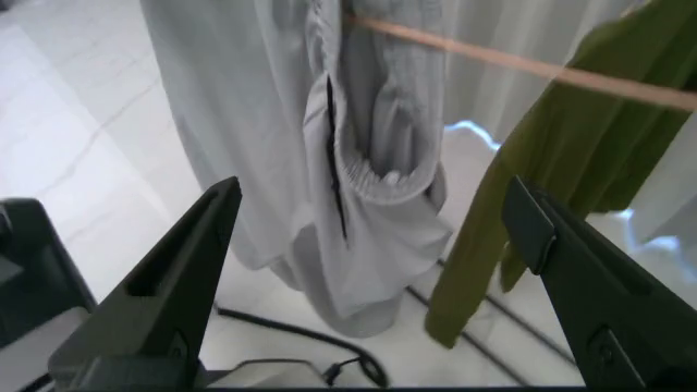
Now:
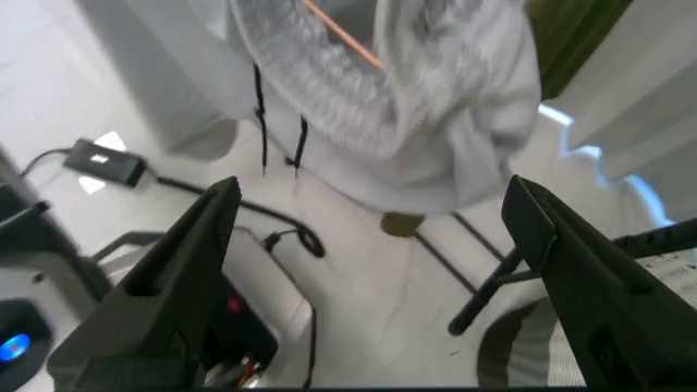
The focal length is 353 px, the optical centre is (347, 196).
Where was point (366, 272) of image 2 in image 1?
out of view
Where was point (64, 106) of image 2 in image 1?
[142, 248]
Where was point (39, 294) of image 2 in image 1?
out of view
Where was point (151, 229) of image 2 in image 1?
[212, 365]
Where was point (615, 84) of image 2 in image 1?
[670, 173]
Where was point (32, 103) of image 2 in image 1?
[116, 249]
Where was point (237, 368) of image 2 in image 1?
out of view
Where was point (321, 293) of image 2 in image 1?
out of view
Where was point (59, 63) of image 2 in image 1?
[141, 212]
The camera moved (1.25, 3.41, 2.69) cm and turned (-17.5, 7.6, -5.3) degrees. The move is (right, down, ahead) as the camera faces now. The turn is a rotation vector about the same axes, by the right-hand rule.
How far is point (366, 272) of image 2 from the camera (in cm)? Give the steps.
Match in image 1: out of view, so can't triangulate
Depth by eye: about 106.1 cm
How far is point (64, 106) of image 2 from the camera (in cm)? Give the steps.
Match in image 1: (142, 248)
Lens distortion: small
Without the rotation = (142, 248) rotated by (17.5, -7.6, 5.3) degrees = (72, 115)
Shift in y = 115 - 106 = 9 px, too small to triangulate
Depth by eye: about 112.6 cm
